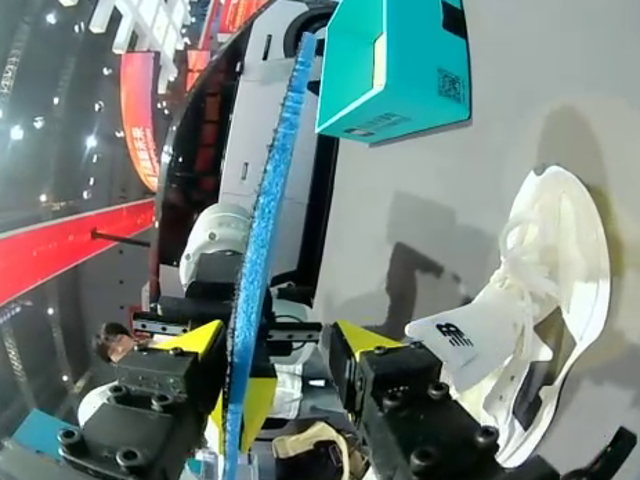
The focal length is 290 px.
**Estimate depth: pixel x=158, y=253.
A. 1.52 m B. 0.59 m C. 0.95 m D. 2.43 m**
D. 2.43 m

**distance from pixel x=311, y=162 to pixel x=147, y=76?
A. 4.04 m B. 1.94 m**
A. 4.04 m

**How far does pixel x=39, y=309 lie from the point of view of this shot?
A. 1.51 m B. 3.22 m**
B. 3.22 m

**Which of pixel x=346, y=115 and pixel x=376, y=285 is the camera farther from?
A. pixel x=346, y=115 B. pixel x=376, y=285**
B. pixel x=376, y=285

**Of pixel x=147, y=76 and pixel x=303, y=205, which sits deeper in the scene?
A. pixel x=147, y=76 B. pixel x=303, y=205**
A. pixel x=147, y=76

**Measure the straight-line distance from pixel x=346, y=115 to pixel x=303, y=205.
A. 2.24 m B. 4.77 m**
A. 2.24 m

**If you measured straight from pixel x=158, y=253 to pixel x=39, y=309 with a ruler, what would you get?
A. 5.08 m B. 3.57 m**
B. 3.57 m

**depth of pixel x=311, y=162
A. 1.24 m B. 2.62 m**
B. 2.62 m

